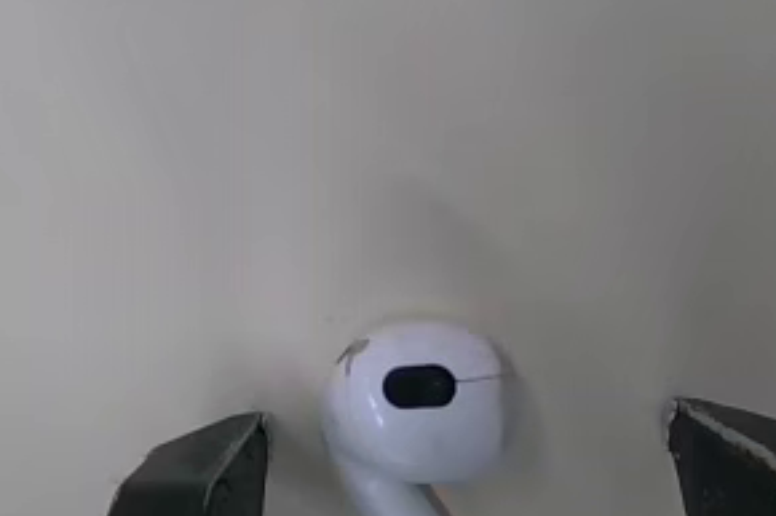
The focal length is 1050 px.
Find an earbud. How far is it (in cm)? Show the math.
Location: (416, 413)
Endpoints: (338, 471), (482, 471)
Apparent size = 482 - 338 = 144 px
Real size ≈ 1.4 cm
Depth = focal length × real size / apparent size = 1050 × 1.4 / 144 = 10.2 cm
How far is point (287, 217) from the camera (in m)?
0.098
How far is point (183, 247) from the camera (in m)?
0.099
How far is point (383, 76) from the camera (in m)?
0.095
